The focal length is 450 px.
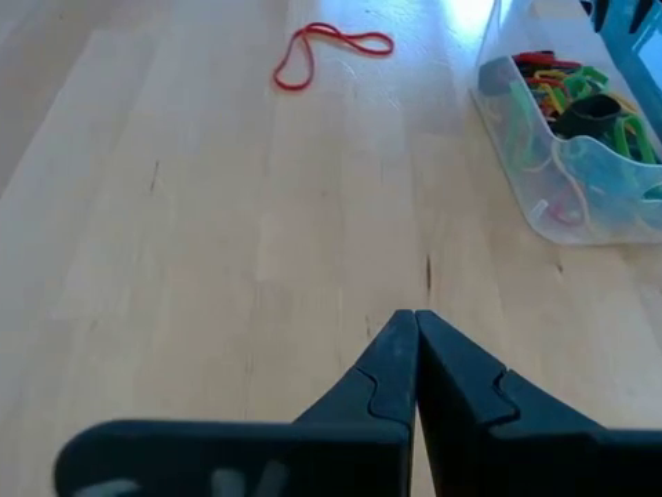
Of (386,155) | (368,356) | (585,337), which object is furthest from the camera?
(386,155)

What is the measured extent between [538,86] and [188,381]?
31.6 cm

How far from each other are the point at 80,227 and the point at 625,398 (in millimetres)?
305

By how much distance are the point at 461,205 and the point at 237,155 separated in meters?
0.149

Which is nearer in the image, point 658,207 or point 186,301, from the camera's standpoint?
point 186,301

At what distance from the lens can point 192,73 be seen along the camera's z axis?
329 mm

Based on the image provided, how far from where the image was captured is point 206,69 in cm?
33.5

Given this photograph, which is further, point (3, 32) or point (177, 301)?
point (3, 32)

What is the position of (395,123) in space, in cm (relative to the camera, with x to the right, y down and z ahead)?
(4.8, -9.2, 32.9)

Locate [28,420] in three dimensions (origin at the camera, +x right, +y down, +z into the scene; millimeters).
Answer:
(-124, 71, 189)

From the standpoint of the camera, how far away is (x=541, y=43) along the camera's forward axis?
43.2 cm

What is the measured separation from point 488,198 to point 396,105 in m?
0.104

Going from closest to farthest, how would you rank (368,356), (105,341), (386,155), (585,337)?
(368,356), (105,341), (585,337), (386,155)

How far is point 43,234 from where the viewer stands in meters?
0.240

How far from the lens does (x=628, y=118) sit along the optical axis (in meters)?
0.311

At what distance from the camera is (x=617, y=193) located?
0.242 meters

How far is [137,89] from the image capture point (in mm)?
312

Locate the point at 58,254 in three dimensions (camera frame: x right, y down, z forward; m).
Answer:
(-0.138, 0.003, 0.234)

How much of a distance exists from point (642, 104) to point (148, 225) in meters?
0.432

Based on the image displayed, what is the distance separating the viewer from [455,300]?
0.249m

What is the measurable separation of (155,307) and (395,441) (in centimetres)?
21.1

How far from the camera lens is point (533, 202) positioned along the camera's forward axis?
292 mm

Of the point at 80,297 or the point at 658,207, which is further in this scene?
the point at 658,207
